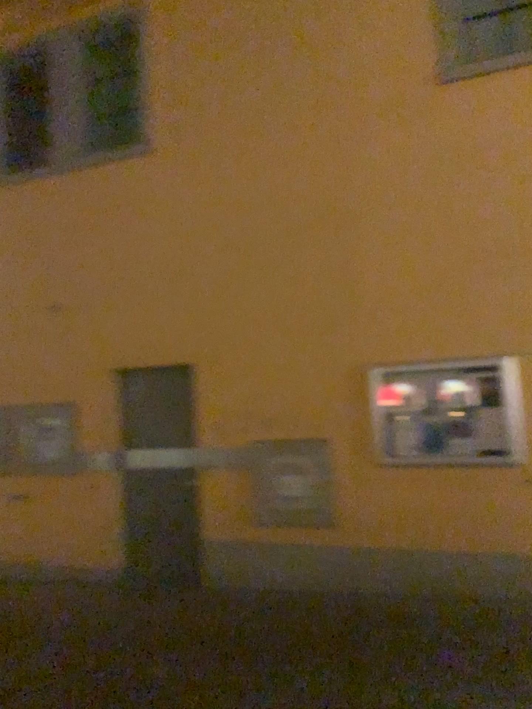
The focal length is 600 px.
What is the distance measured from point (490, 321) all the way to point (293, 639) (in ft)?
8.89

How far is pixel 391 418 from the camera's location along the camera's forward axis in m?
4.78

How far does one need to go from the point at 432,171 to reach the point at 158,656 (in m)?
4.10

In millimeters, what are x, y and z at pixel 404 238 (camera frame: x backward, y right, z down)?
(-4848, 1129, -878)

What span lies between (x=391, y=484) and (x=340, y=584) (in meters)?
0.92

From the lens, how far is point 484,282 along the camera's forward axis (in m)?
4.61

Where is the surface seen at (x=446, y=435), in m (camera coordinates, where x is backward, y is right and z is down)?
(-4.63, 1.40, 0.68)

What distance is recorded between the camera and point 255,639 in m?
4.07

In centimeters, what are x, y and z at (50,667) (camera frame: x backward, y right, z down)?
(-386, -138, 206)

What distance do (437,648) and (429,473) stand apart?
51.8 inches

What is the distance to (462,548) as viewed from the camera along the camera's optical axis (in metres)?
4.53

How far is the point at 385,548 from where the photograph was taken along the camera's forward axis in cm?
477

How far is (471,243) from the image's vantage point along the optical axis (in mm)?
4660

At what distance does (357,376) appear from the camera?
193 inches

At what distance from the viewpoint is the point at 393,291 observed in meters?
4.85

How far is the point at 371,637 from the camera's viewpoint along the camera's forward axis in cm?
394
